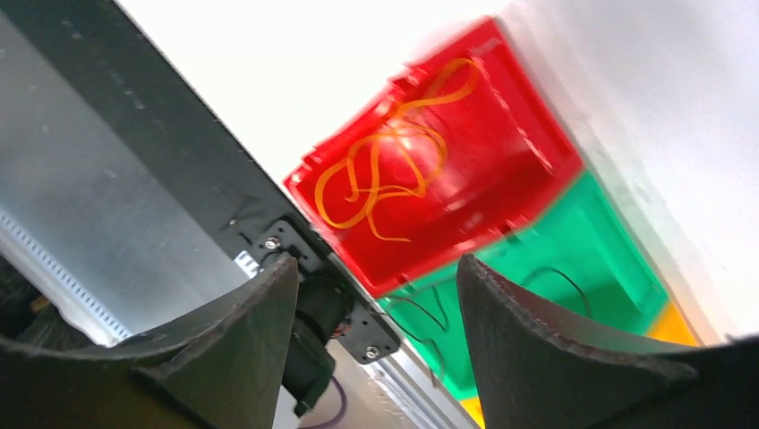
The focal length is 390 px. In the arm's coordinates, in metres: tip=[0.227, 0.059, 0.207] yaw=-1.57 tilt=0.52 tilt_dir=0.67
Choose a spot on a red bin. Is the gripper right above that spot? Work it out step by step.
Red bin: at (447, 167)
Where the gripper would land: (459, 136)
Offset right in the image ≈ -0.008 m
Offset up in the image ≈ -0.027 m
Image right, in the arm's axes = (cos(yaw), sin(yaw)) = (cos(-1.57), sin(-1.57)) = (0.001, -1.000)
Image up, in the arm's axes = (-sin(yaw), cos(yaw)) = (1.000, 0.001)
Move = offset right · image right + offset up · image up = -0.008 · (0.001, -1.000) + (-0.027) · (1.000, 0.001) = (-0.027, 0.008) m
New position = tip + move = (0.227, 0.059) + (-0.027, 0.008) = (0.200, 0.067) m
Distance to move = √((-0.027)² + 0.008²) = 0.028 m
Lined up (within 0.02 m)? 0.028 ≥ 0.02, so no
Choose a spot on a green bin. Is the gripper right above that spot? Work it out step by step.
Green bin: at (596, 240)
Where the gripper would land: (459, 136)
Offset right in the image ≈ 0.107 m
Offset up in the image ≈ -0.053 m
Image right, in the arm's axes = (cos(yaw), sin(yaw)) = (cos(-1.57), sin(-1.57)) = (0.001, -1.000)
Image up, in the arm's axes = (-sin(yaw), cos(yaw)) = (1.000, 0.001)
Move = offset right · image right + offset up · image up = 0.107 · (0.001, -1.000) + (-0.053) · (1.000, 0.001) = (-0.053, -0.107) m
New position = tip + move = (0.227, 0.059) + (-0.053, -0.107) = (0.174, -0.048) m
Distance to move = √((-0.053)² + (-0.107)²) = 0.119 m
Lined up (within 0.02 m)? 0.119 ≥ 0.02, so no
